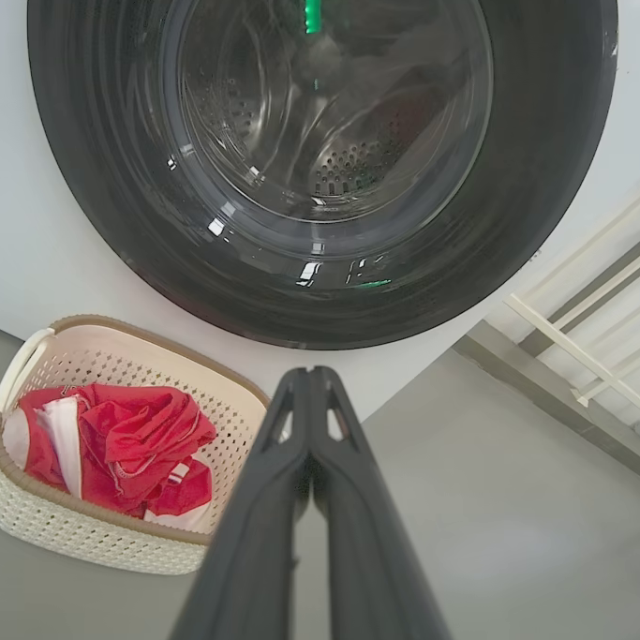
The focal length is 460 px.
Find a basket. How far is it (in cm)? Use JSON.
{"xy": [88, 349], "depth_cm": 55.1}
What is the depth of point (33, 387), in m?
0.49
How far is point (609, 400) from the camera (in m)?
2.06
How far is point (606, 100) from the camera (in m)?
0.38
